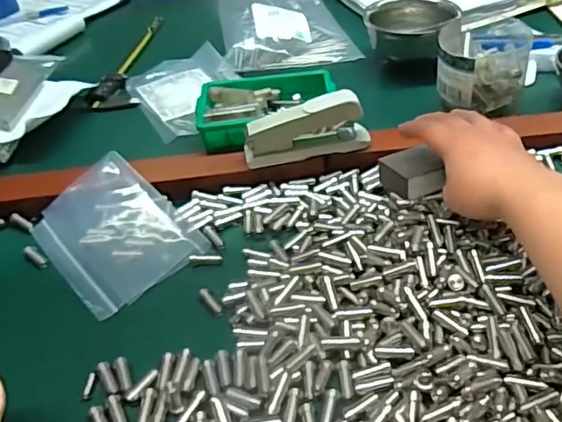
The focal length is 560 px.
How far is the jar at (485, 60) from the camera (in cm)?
64.6
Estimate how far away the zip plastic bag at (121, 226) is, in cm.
49.9
